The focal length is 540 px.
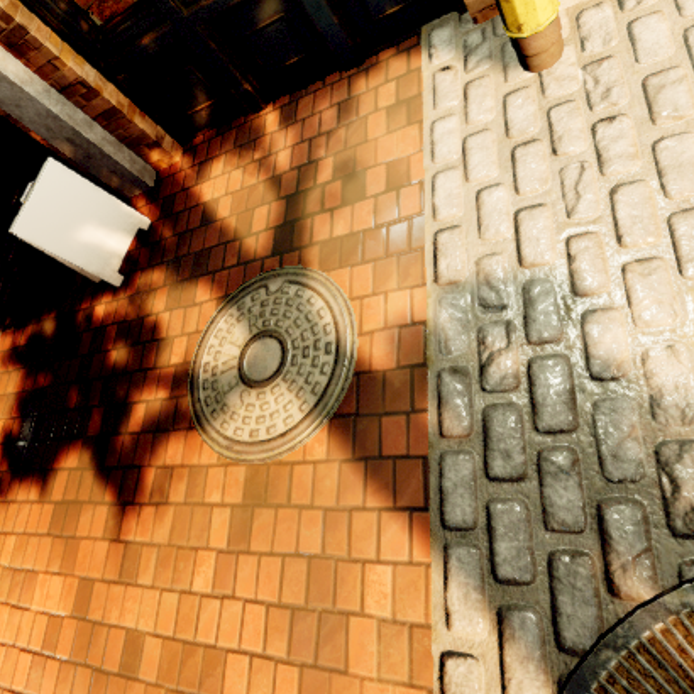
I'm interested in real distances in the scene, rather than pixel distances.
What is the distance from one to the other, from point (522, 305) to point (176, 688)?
87.7 inches

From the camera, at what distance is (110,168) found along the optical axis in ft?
12.4

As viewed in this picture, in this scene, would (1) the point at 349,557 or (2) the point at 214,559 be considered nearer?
(1) the point at 349,557

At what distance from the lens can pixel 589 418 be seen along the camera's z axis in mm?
1987

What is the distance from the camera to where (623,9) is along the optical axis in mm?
2512

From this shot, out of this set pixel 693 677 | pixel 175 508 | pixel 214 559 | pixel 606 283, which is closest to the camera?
pixel 693 677

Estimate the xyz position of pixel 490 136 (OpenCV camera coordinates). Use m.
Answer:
(0.66, -1.01, 2.61)

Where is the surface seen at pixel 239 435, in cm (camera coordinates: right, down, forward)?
(-54, 43, 266)

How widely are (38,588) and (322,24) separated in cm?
364

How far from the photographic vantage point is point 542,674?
1.79 m

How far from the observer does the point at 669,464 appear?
1.84 m

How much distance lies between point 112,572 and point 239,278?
5.72 ft

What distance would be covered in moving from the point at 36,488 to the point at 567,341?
3241 millimetres

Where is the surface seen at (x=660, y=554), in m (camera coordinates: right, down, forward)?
(0.93, 0.62, 1.77)

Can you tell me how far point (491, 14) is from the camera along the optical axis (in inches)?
113

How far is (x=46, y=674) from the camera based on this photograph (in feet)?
9.09

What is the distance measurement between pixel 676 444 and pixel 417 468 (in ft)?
2.86

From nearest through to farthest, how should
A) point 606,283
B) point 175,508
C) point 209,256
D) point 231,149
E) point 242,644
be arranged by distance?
1. point 606,283
2. point 242,644
3. point 175,508
4. point 209,256
5. point 231,149

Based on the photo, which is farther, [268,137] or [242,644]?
[268,137]

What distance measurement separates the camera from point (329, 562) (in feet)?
7.44

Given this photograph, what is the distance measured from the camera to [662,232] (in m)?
2.09

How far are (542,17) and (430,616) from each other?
245 centimetres

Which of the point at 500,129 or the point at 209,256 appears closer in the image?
the point at 500,129
